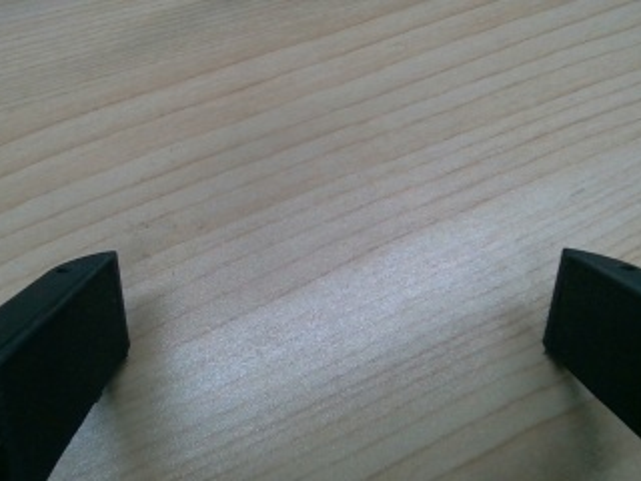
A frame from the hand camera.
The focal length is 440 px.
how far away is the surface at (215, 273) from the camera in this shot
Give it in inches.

The depth is 4.3 inches.

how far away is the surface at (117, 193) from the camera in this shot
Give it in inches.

The depth is 4.6 inches.

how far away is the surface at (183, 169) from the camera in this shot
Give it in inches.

The depth is 4.9 inches.

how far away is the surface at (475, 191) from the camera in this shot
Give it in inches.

The depth is 5.0 inches.

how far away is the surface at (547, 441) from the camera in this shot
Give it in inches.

The depth is 3.9 inches.

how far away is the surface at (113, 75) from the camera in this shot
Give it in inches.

The depth is 5.5 inches.

